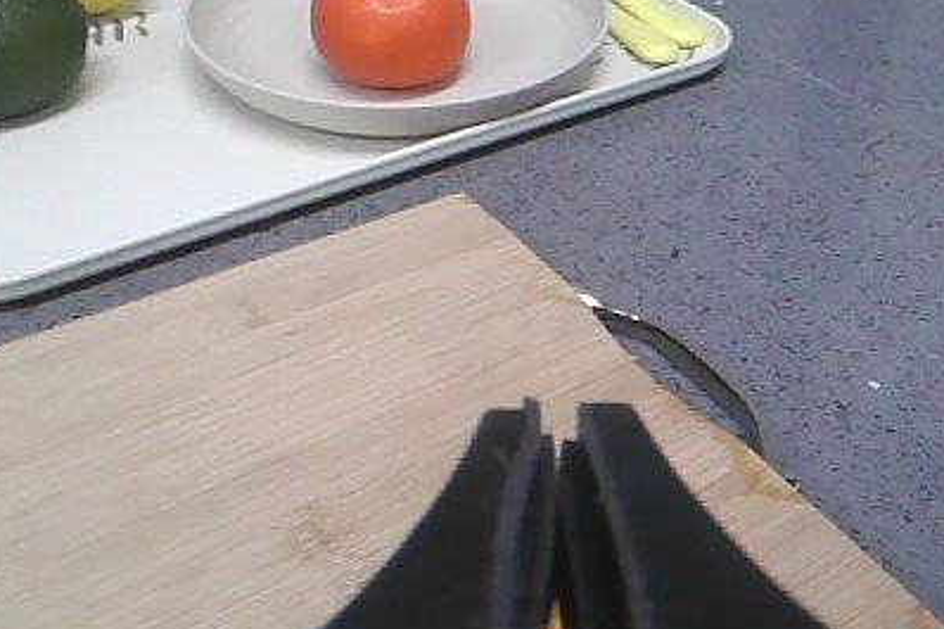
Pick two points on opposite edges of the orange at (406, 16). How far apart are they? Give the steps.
True span ≈ 6.8 cm
Opposite edges: (311, 16), (468, 16)
Span in the image = 468 - 311 = 157 px
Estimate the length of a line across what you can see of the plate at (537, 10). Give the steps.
True span ≈ 19.5 cm
Opposite edges: (186, 33), (603, 33)
Span in the image = 603 - 186 = 417 px
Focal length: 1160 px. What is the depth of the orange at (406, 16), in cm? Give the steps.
Depth = focal length · true span / span in the image = 1160 · 6.8 / 157 = 50.2 cm
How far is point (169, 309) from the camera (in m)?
0.386
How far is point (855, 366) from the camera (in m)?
0.395
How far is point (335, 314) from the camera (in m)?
0.386
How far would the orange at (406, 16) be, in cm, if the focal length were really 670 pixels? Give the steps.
Depth = focal length · true span / span in the image = 670 · 6.8 / 157 = 29.0 cm
